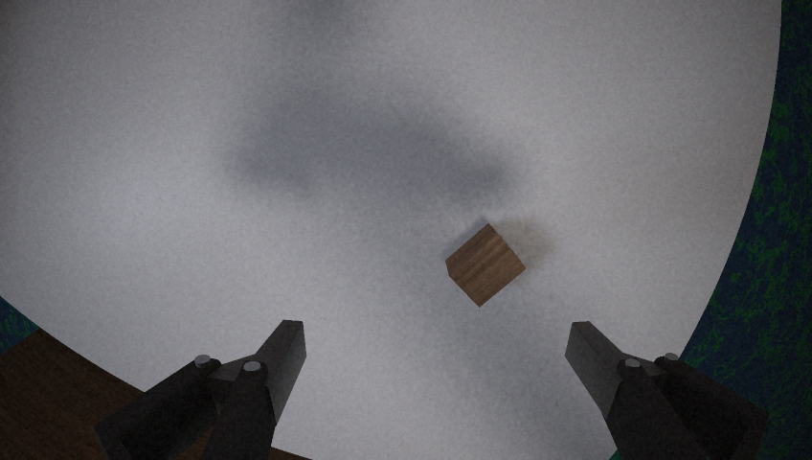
[request] The block located at x=484, y=265, left of the hand or right of it?
[reply] Confirmed: right.
[request] What three-part shift, in the hand's frame, reaches the surface at x=628, y=55?
[reply] To get to the surface at x=628, y=55: 14.6 cm to the right, 13.4 cm up and 13.0 cm forward.
[request] Please give the horizontal and the vertical move that line up the jaws with the surface at x=383, y=385.
[reply] Just 3.0 cm to the left and 12.5 cm down.
[request] How big is the sideways gap from the hand to the surface at x=128, y=259, and which way?
[reply] Probably 25.1 cm to the left.
[request] Looking down the gripper's axis, how far ahead of the tips is the block located at x=484, y=265?
[reply] About 10.6 cm along the axis.
